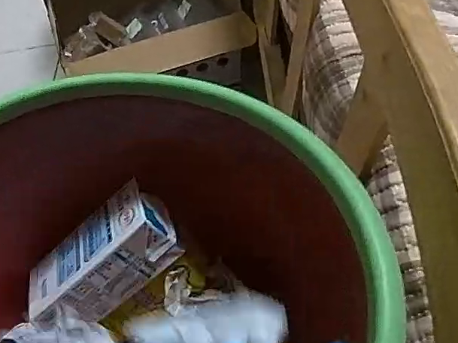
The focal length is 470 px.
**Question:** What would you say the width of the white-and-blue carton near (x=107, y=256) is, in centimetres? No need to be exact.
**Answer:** 6 centimetres

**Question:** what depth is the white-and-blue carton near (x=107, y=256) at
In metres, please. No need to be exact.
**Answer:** 0.27 metres

